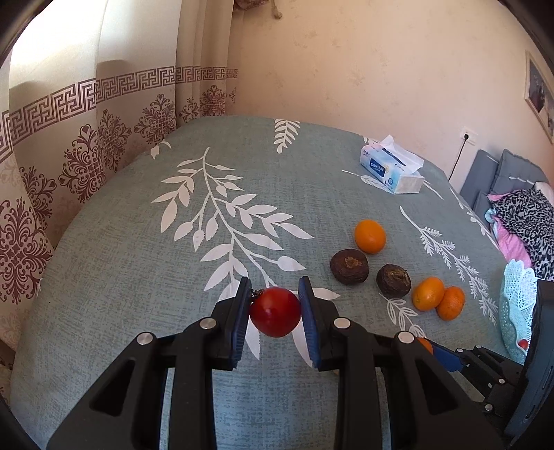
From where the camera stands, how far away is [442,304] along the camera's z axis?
17.3 centimetres

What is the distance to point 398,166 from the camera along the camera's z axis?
350 millimetres

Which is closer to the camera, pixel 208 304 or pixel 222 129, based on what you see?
pixel 208 304

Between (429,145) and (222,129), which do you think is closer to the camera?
(222,129)

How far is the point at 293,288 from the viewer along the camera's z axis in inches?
7.75

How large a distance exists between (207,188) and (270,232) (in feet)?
0.383

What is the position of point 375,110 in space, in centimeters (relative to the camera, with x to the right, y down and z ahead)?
(55.9, -65.4, 95.6)

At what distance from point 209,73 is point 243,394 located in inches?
32.77

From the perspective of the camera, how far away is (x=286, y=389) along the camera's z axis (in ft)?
0.415

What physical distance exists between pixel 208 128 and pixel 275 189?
0.933 ft

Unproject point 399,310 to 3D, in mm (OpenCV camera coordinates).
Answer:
(134, 88, 188)

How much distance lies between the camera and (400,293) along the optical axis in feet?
0.623

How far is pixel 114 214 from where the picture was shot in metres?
0.217

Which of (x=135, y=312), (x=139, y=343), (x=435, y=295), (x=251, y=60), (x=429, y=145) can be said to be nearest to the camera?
(x=139, y=343)

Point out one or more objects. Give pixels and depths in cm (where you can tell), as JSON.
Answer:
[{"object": "light-blue lace basket", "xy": [518, 312]}, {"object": "small red fruit", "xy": [275, 312], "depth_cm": 10.5}, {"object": "teal leaf-print tablecloth", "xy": [139, 277], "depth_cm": 17.4}]

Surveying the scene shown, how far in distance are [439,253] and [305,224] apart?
0.222m

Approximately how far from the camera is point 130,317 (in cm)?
14.4

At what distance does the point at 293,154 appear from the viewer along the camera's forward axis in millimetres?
408
